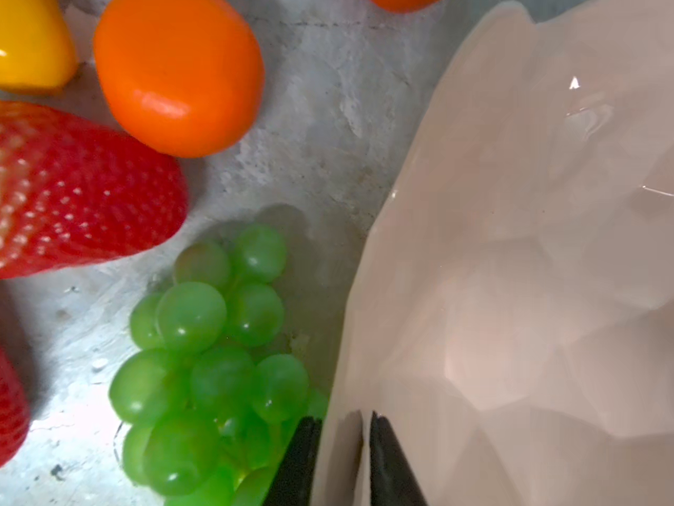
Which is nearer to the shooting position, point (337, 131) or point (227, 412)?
point (227, 412)

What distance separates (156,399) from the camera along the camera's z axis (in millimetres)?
97

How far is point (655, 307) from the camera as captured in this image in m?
0.201

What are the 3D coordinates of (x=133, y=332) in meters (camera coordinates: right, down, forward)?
(-0.064, 0.023, 0.112)

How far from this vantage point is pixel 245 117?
9.9 centimetres

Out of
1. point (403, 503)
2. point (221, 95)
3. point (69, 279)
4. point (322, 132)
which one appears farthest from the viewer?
point (322, 132)

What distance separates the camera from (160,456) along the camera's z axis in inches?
3.68

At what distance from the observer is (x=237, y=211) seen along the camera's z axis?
4.99 inches

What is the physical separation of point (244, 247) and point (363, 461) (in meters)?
0.068

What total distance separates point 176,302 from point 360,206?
0.254 feet

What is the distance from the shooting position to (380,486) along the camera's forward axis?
7.3cm

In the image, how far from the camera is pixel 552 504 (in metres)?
0.186

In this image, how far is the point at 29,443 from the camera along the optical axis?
116mm

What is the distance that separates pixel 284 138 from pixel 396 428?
115mm

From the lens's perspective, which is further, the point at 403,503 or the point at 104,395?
the point at 104,395

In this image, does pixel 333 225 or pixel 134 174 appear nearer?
pixel 134 174

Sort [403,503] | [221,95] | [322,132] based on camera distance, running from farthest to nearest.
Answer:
[322,132]
[221,95]
[403,503]

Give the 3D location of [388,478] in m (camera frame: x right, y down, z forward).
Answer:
(0.010, 0.042, 0.074)

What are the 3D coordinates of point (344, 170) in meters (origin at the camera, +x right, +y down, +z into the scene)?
(0.003, -0.031, 0.139)

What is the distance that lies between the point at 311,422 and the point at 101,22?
0.351 ft

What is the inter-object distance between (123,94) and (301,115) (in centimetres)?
5.9

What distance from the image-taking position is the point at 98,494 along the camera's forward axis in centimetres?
12.6
